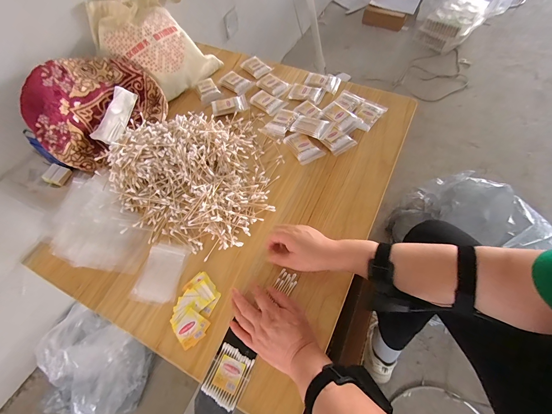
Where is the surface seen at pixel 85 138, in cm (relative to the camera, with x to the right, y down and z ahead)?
(-42.5, -15.4, 60.7)

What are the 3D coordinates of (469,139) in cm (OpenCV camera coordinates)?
(90.5, -31.3, 126.8)

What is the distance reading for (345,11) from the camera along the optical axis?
183.1cm

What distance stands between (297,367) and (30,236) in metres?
0.57

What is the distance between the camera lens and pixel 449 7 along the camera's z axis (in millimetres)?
1564

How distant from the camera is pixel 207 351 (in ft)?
1.47

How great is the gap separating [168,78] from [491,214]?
104.2cm

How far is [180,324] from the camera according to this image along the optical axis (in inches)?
18.18

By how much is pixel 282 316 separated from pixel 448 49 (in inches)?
75.96

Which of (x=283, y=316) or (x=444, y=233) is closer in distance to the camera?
(x=283, y=316)

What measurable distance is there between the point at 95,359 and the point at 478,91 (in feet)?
6.59

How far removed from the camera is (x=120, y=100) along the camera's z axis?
635 mm

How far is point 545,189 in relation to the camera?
1135mm

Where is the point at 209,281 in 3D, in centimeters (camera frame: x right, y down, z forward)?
(-12.1, 13.7, 49.8)

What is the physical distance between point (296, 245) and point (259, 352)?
176 mm

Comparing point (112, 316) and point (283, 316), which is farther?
point (112, 316)

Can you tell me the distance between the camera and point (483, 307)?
0.35 meters

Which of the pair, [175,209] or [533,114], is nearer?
[175,209]

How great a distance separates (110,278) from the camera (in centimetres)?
51.6

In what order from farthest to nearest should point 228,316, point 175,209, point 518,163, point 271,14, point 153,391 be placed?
point 271,14 > point 518,163 > point 153,391 > point 175,209 > point 228,316

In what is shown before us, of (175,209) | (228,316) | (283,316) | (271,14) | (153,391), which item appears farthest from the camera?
(271,14)

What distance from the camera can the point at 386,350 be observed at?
2.532 ft

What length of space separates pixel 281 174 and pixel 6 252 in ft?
2.01
